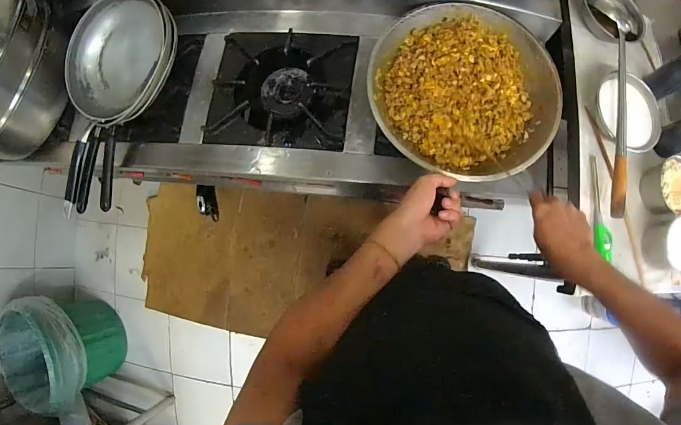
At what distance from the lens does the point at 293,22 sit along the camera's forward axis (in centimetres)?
77.8

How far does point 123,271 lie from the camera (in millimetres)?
1337

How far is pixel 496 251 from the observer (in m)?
1.307

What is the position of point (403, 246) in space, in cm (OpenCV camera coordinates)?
(8.2, 4.4, 49.3)

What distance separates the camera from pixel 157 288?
133.7 centimetres

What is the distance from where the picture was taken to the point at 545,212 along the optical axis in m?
0.459

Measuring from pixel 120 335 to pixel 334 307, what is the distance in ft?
4.328

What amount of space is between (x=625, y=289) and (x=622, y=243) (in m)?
0.314

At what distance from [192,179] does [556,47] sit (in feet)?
2.809

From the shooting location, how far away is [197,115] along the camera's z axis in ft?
2.450

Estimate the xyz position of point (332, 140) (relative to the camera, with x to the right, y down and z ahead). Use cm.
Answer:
(-1.8, -13.9, 73.4)

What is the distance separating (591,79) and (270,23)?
0.693 meters

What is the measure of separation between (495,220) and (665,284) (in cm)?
80.0

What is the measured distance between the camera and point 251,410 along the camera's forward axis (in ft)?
1.083

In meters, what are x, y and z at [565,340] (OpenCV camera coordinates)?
(0.890, 0.528, 1.299)

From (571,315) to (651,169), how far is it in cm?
91.1

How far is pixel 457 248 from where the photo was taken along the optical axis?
1326 mm

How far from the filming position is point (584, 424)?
8.05 inches
